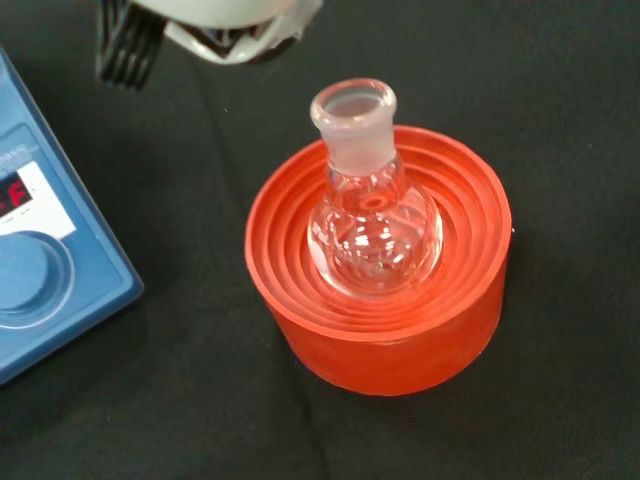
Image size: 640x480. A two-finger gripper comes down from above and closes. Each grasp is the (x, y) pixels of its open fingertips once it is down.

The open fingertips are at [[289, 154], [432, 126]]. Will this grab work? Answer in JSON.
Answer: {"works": true}

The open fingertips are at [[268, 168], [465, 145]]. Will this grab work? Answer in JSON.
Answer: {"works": true}

